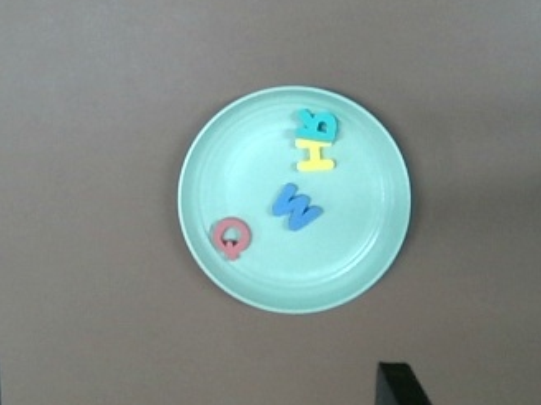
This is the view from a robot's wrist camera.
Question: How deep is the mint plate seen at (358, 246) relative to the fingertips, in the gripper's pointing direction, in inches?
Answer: 15.6 in

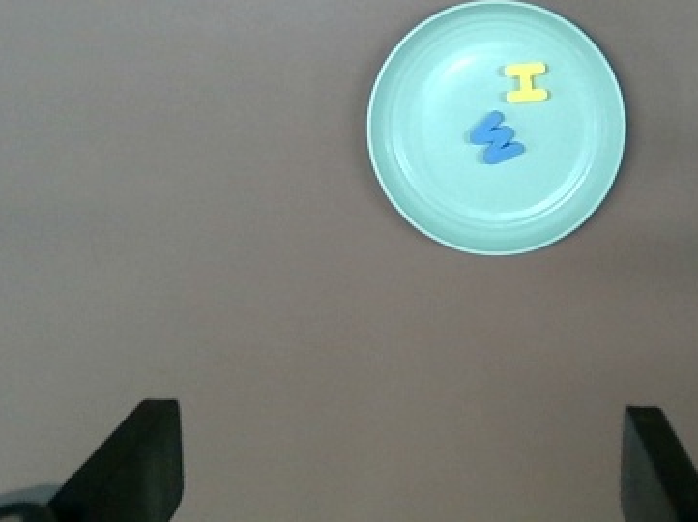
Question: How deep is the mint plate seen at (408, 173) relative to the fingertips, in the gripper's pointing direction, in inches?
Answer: 17.5 in

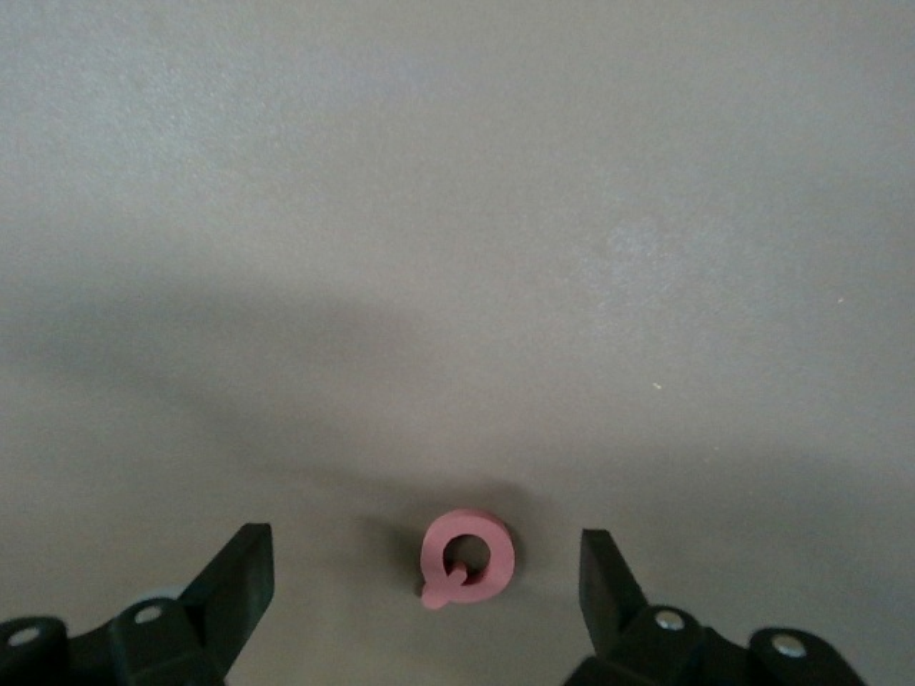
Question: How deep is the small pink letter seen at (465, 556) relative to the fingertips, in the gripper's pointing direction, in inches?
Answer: 1.2 in

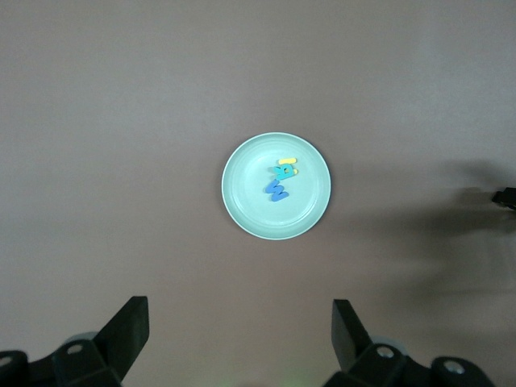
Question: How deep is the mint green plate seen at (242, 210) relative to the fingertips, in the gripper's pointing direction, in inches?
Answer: 17.2 in

